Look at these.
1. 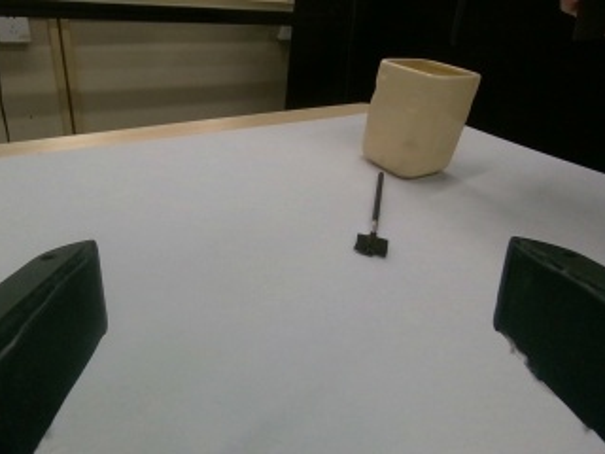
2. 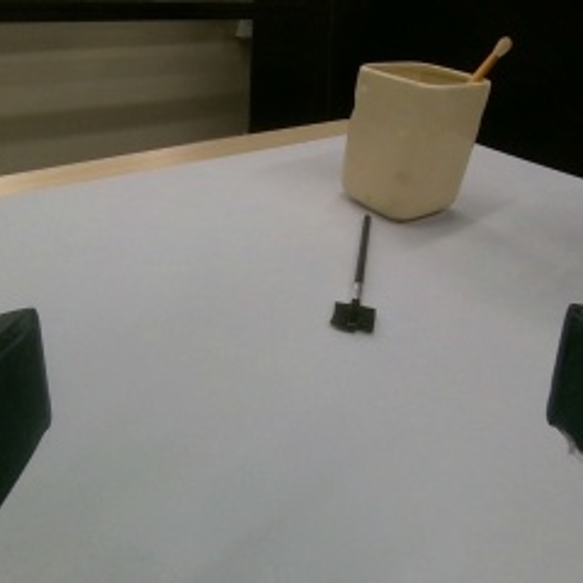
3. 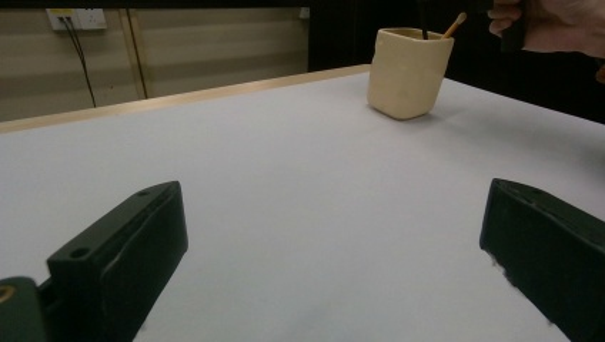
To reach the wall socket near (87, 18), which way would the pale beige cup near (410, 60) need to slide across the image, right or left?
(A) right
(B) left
B
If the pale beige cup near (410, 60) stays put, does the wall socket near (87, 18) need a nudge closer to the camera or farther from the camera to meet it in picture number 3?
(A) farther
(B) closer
B
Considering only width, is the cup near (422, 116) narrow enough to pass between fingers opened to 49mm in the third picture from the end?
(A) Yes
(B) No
B
